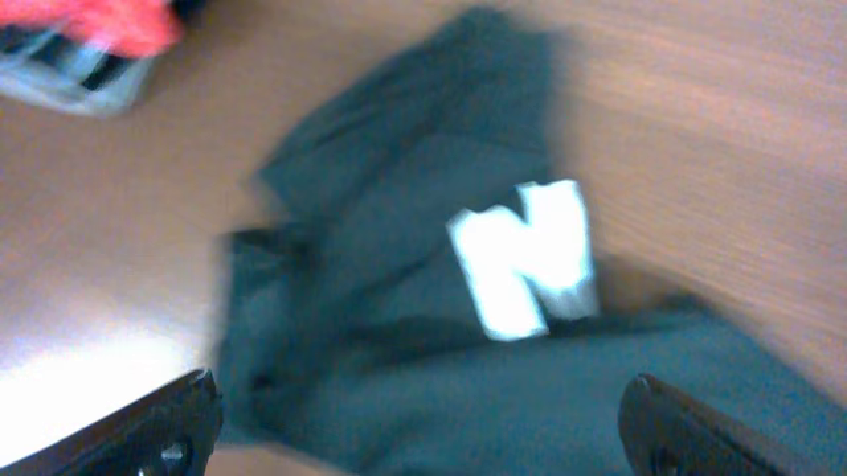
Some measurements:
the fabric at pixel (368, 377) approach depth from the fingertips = 124 mm
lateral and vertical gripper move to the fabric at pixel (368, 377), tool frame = left: 31 mm; down: 110 mm
